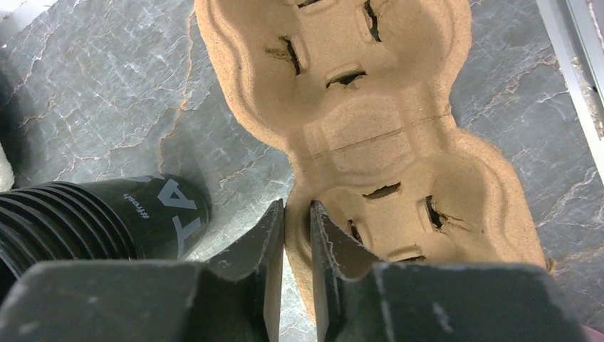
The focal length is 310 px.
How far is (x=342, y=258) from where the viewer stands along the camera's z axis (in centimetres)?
7.9

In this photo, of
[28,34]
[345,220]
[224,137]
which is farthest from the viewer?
[28,34]

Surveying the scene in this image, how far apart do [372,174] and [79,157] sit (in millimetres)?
262

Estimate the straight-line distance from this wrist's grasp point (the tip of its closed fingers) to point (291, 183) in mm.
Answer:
76

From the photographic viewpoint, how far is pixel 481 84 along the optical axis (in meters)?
0.183

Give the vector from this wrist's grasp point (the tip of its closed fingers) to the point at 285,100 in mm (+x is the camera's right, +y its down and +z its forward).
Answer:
(-6, -54, 10)

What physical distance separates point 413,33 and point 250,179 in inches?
5.78

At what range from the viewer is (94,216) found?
14.1cm

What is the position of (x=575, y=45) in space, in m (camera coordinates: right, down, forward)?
(0.154, -0.071, 0.171)

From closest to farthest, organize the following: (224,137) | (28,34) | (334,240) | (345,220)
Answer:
(334,240) < (345,220) < (224,137) < (28,34)

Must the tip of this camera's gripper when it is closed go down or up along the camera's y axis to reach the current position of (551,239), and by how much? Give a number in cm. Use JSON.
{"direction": "down", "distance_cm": 2.5}

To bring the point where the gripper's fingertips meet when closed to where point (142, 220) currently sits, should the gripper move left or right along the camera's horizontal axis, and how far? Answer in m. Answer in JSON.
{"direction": "left", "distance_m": 0.083}

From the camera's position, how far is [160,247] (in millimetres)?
173

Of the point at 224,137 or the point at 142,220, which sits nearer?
the point at 142,220

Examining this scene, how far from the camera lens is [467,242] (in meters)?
0.142

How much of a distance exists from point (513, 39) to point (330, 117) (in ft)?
0.413

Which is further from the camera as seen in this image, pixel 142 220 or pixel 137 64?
pixel 137 64

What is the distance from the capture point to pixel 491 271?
33mm

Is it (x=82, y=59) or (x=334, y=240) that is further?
(x=82, y=59)

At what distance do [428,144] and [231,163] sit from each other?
14.8 centimetres

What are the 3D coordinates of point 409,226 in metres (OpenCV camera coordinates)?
(0.056, 0.028, 0.157)

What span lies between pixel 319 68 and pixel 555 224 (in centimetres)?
17.3

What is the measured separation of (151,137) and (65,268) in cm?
23.6

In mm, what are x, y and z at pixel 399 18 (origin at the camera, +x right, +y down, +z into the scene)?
(45, -70, 140)

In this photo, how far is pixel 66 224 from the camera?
0.129m

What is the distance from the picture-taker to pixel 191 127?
236 mm

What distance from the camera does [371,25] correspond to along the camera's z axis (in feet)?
0.513
